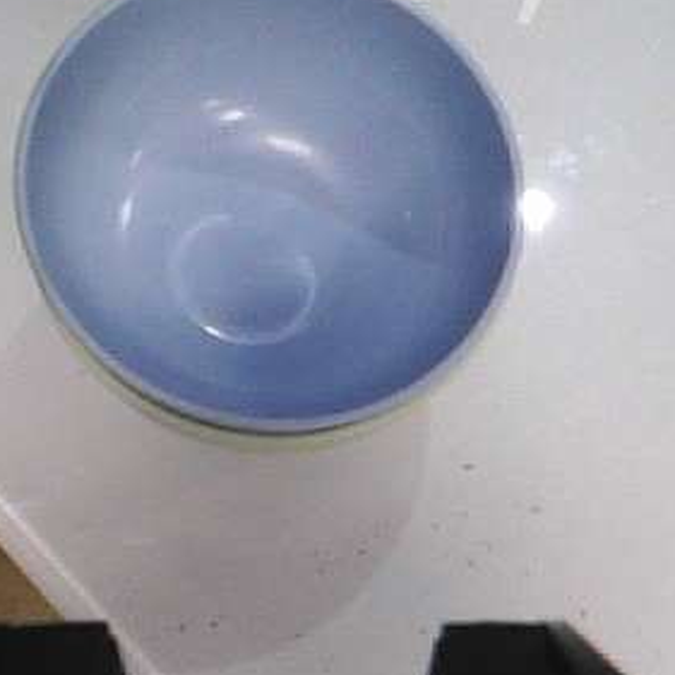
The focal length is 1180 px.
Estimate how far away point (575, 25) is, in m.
0.420
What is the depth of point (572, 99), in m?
0.409
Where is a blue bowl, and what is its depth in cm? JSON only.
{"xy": [270, 169], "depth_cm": 36.8}
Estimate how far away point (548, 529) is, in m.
0.354
